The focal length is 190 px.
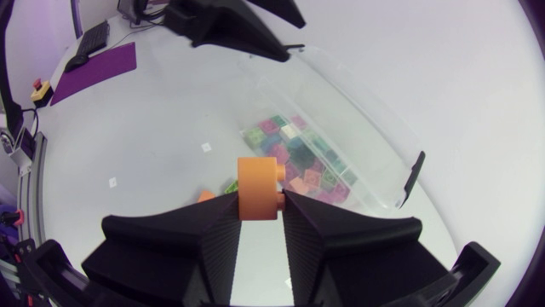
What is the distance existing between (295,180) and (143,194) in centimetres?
25.4

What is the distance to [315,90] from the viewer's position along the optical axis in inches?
14.47

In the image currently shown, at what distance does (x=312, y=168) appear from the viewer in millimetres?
236

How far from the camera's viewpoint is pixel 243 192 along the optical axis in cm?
9.2

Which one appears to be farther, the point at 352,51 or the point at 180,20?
the point at 352,51

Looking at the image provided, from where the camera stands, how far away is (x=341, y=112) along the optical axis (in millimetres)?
340

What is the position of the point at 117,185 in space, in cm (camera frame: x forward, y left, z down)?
(26.8, 26.2, 7.4)

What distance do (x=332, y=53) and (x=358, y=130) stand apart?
0.37m

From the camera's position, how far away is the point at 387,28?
1.254ft

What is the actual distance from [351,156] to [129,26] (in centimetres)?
111.5

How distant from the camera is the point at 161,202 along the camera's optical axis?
27.5cm

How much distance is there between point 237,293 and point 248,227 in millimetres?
110

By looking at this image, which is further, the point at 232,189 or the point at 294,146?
the point at 232,189

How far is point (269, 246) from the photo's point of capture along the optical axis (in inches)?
10.72

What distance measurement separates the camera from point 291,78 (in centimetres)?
35.7

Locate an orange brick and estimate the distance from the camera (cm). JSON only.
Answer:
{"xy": [258, 188], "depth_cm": 9.2}

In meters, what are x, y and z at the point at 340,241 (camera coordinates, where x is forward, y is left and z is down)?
(0.041, -0.018, 0.024)

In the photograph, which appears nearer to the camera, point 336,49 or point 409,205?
point 409,205
